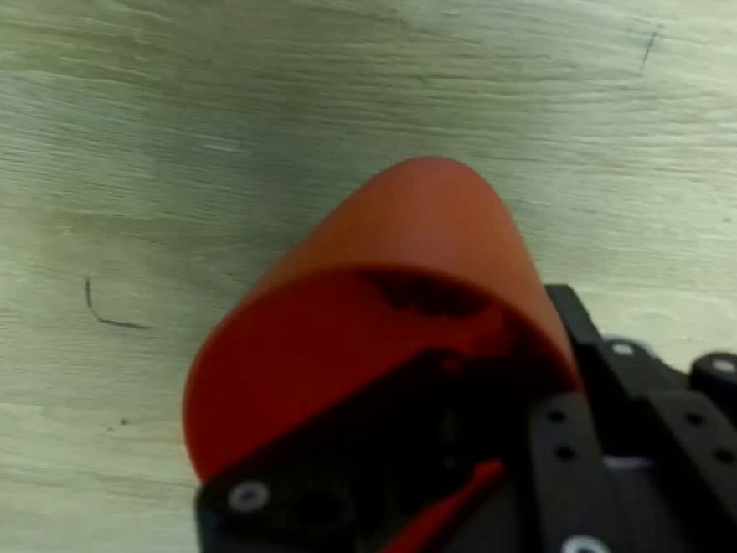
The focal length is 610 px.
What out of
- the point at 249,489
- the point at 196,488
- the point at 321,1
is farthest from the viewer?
the point at 196,488

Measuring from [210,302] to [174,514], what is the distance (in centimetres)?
16.7

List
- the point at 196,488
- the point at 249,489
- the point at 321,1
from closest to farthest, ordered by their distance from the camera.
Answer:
the point at 249,489 → the point at 321,1 → the point at 196,488

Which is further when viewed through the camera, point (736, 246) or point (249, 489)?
point (736, 246)

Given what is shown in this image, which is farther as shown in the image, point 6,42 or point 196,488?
point 196,488

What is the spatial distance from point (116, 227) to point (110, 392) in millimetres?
105

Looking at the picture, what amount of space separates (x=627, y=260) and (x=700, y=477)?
0.243m

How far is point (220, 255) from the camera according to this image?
30.8 centimetres

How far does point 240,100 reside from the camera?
27.0 centimetres

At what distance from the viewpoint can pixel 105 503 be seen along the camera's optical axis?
1.318 ft

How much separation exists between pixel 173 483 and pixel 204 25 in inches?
10.73

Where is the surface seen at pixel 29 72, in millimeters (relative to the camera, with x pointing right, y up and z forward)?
(-140, 85, 266)

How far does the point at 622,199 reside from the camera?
28.8cm

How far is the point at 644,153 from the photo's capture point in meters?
0.276

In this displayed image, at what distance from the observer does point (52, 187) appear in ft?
0.958

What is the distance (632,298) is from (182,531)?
289 millimetres

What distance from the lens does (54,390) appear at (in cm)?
35.3

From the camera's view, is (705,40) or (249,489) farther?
(705,40)

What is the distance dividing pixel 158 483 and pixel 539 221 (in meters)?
0.280

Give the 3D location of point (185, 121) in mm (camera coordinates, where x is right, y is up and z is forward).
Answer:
(-79, 68, 274)

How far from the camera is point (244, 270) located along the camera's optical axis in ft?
1.024

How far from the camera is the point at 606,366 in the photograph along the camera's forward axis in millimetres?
118

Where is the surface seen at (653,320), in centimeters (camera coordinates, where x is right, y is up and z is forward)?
(15.6, -2.4, 32.4)
